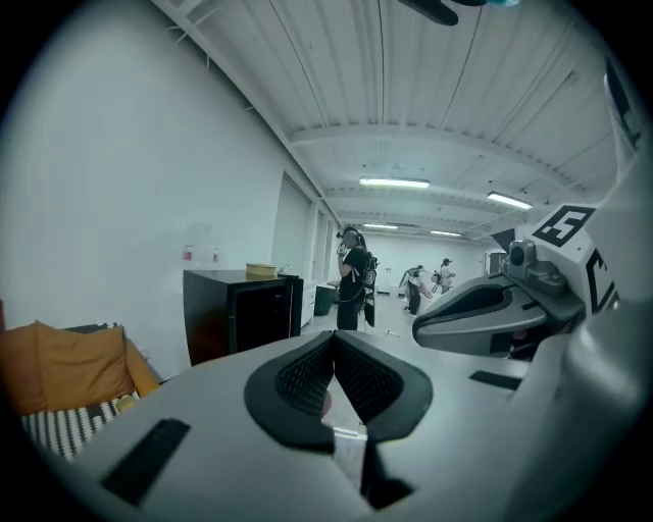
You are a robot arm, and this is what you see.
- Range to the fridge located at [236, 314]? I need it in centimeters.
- 45.8 centimeters.
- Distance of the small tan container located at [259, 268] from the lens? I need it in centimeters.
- 73.0 centimeters.
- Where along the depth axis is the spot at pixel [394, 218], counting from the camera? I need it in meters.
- 4.716 meters.
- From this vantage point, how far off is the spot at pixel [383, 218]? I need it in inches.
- 188.7 inches.
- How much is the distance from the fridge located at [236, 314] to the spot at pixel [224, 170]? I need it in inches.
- 54.8 inches.
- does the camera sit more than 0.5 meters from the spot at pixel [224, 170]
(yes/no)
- Yes.
